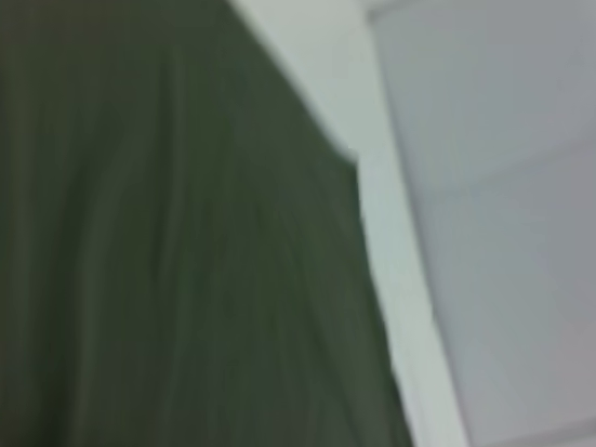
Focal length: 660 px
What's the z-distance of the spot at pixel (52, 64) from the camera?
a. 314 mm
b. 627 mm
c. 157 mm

a. 314 mm

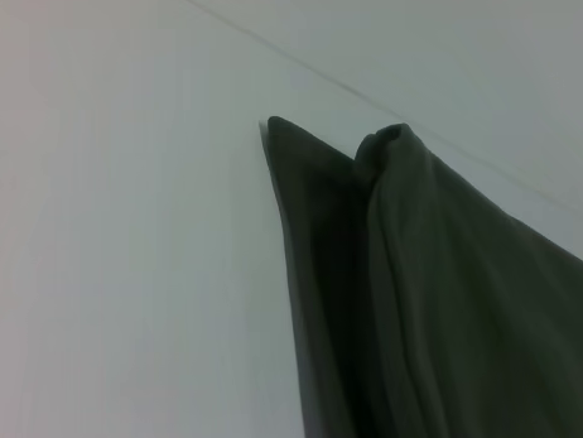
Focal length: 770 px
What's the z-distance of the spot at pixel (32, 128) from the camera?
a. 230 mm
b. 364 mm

a. 230 mm

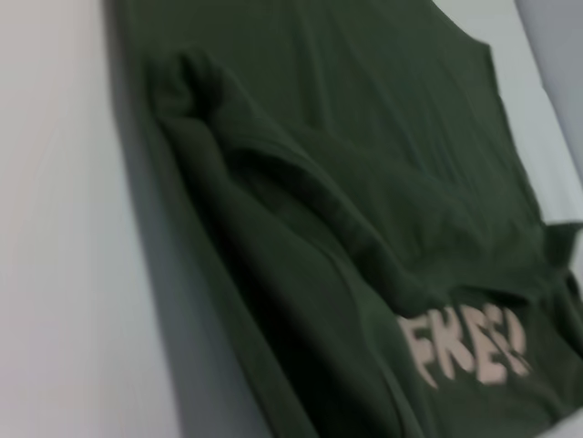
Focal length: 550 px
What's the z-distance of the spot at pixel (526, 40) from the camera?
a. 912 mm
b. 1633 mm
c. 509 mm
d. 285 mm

a. 912 mm

